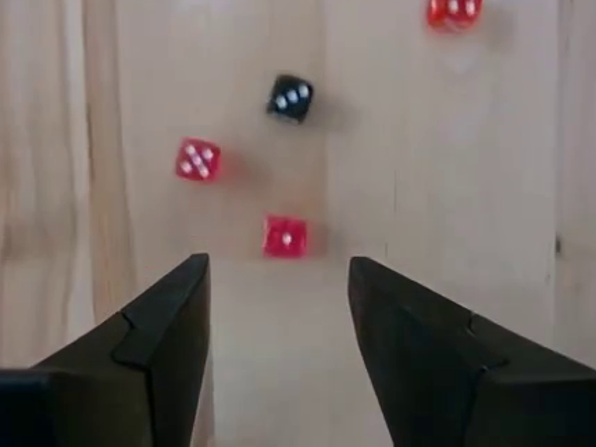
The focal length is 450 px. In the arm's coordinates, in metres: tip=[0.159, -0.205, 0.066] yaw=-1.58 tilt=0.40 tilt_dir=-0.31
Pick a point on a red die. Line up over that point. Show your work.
Red die: at (285, 236)
Where the gripper would land: (243, 256)
Gap right in the image: about 0.015 m
Gap up in the image: about 0.008 m
Image right, in the arm's axes = (cos(yaw), sin(yaw)) = (cos(-1.58), sin(-1.58)) = (-0.009, -1.000)
Image up, in the arm's axes = (-sin(yaw), cos(yaw)) = (1.000, -0.009)
Move = gap right * image right + gap up * image up = 0.015 * (-0.009, -1.000) + 0.008 * (1.000, -0.009) = (0.008, -0.015) m
Target = tip + move = (0.159, -0.205) + (0.008, -0.015) = (0.167, -0.220) m
Length of the move = sqrt(0.008^2 + (-0.015)^2) = 0.017 m
Lined up already (within 0.02 m)? 0.017 < 0.02, so yes
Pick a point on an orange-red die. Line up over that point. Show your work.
Orange-red die: at (454, 4)
Where the gripper would land: (243, 256)
Gap right in the image: about 0.074 m
Gap up in the image: about 0.093 m
Image right, in the arm's axes = (cos(yaw), sin(yaw)) = (cos(-1.58), sin(-1.58)) = (-0.009, -1.000)
Image up, in the arm's axes = (-sin(yaw), cos(yaw)) = (1.000, -0.009)
Move = gap right * image right + gap up * image up = 0.074 * (-0.009, -1.000) + 0.093 * (1.000, -0.009) = (0.092, -0.075) m
Target = tip + move = (0.159, -0.205) + (0.092, -0.075) = (0.251, -0.280) m
Length of the move = sqrt(0.092^2 + (-0.075)^2) = 0.119 m
Lined up already (within 0.02 m)? 0.119 >= 0.02, so no
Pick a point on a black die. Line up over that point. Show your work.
Black die: at (291, 97)
Where the gripper would land: (243, 256)
Gap right in the image: about 0.014 m
Gap up in the image: about 0.057 m
Image right, in the arm's axes = (cos(yaw), sin(yaw)) = (cos(-1.58), sin(-1.58)) = (-0.009, -1.000)
Image up, in the arm's axes = (-sin(yaw), cos(yaw)) = (1.000, -0.009)
Move = gap right * image right + gap up * image up = 0.014 * (-0.009, -1.000) + 0.057 * (1.000, -0.009) = (0.057, -0.015) m
Target = tip + move = (0.159, -0.205) + (0.057, -0.015) = (0.216, -0.220) m
Length of the move = sqrt(0.057^2 + (-0.015)^2) = 0.059 m
Lined up already (within 0.02 m)? 0.059 >= 0.02, so no
